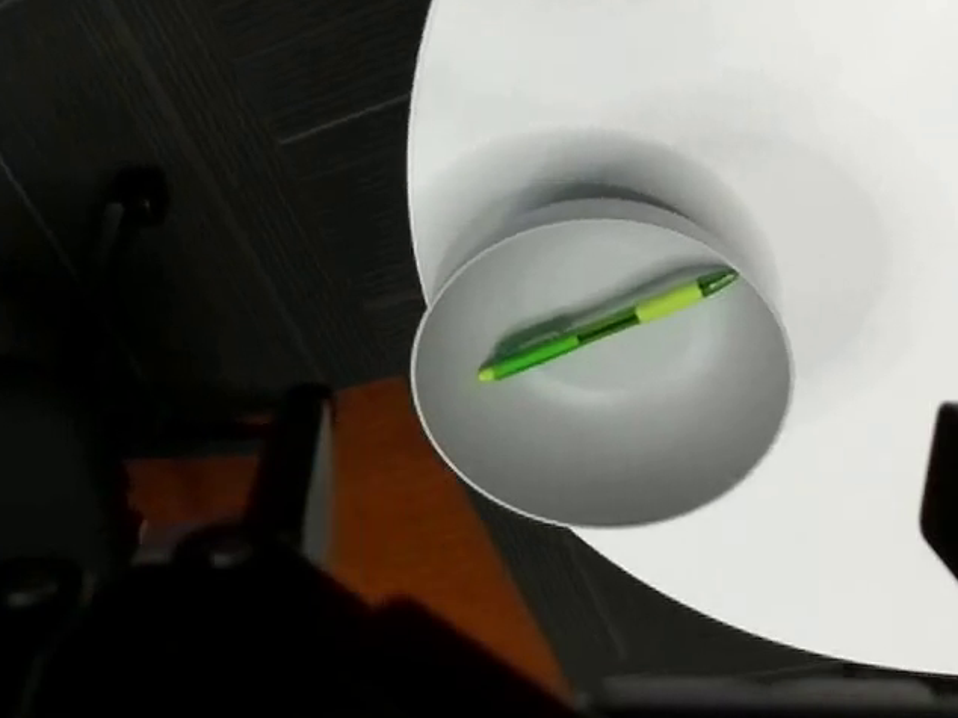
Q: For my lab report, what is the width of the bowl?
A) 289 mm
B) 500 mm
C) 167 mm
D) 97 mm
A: C
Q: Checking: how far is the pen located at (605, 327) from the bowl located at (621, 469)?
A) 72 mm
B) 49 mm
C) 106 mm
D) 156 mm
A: A
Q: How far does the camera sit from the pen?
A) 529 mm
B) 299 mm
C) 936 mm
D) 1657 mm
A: A
